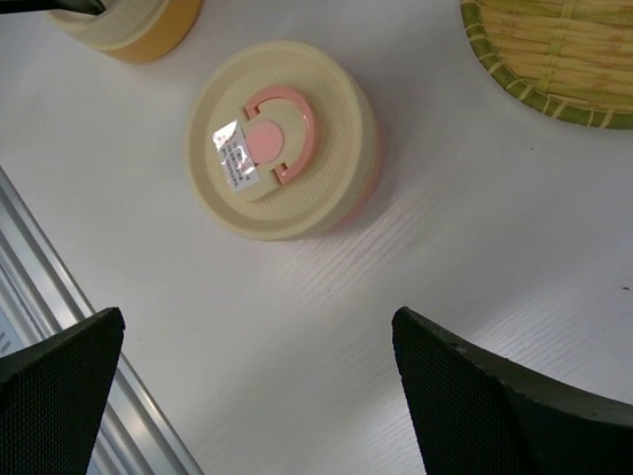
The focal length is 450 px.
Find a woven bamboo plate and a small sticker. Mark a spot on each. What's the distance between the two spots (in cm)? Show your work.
Woven bamboo plate: pixel (553, 37), depth ≈ 25.0 cm
Small sticker: pixel (236, 161), depth ≈ 26.8 cm
Gap across the image ≈ 19.1 cm
Depth gap = 26.8 − 25.0 = 1.8 cm
Straight-line distance = √(gap across the image² + depth gap²) = √(19.1² + 1.8²) = 19.2 cm
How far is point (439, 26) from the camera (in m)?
0.28
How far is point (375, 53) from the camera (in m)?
0.30
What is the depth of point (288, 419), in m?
0.33
